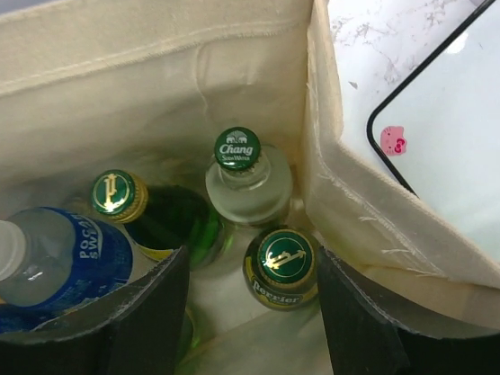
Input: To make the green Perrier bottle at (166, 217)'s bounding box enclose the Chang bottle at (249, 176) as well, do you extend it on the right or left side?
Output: right
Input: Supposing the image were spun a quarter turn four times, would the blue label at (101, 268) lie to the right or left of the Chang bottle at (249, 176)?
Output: left
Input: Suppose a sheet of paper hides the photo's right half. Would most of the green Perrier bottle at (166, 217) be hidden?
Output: no
